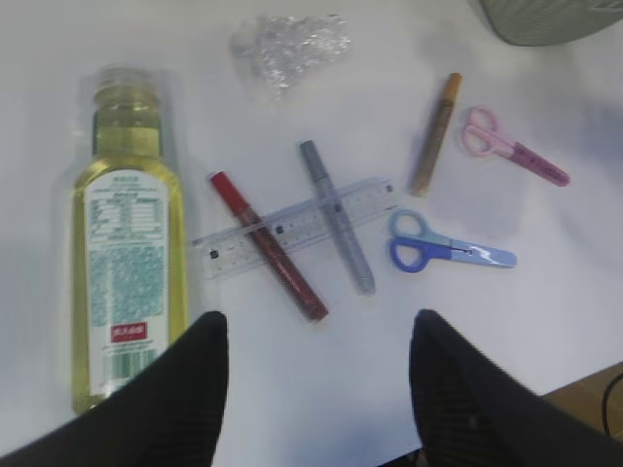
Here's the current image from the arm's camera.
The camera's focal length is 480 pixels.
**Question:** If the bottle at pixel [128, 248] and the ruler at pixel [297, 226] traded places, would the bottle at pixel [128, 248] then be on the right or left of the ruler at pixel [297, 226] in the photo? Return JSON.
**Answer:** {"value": "right"}

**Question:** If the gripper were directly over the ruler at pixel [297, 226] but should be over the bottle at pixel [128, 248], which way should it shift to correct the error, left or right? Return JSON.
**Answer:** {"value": "left"}

